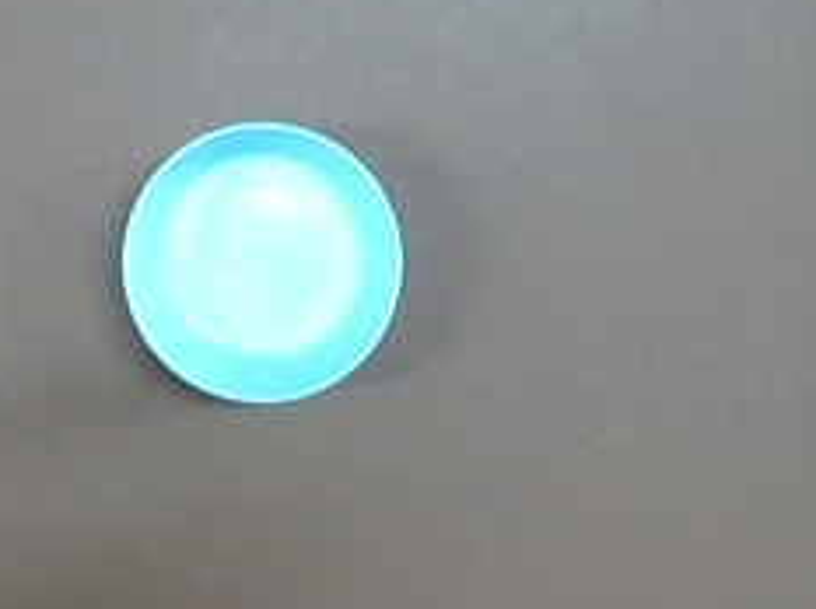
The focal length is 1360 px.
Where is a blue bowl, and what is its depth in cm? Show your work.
Position in the image: (260, 232)
Opposite edges: (262, 124), (262, 404)
Size in pixels = 404 - 124 = 280 px
Actual size ≈ 12.3 cm
Distance from the camera = focal length * actual size / size in pixels = 1360 * 12.3 / 280 = 59.7 cm
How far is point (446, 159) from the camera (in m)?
0.616
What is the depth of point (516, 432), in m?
0.638
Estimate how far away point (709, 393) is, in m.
0.633
